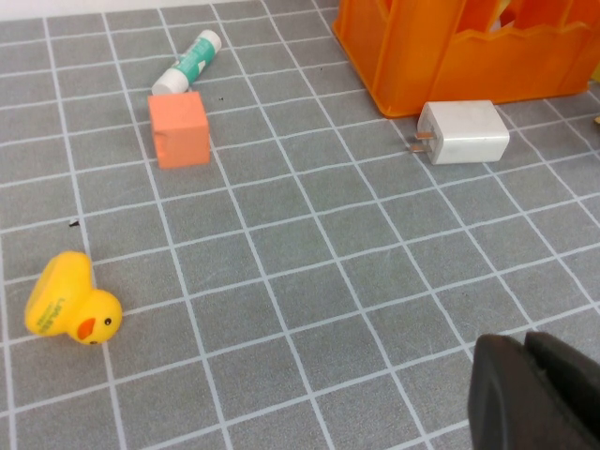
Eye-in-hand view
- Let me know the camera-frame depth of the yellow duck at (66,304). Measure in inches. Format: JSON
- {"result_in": 11.3}
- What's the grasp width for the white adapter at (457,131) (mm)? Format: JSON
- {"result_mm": 67}
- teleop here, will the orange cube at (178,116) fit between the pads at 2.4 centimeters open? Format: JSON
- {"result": false}
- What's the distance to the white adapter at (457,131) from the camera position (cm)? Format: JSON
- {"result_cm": 42.0}
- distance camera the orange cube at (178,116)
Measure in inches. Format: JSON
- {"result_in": 15.1}
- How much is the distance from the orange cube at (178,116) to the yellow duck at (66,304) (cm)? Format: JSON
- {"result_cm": 15.3}
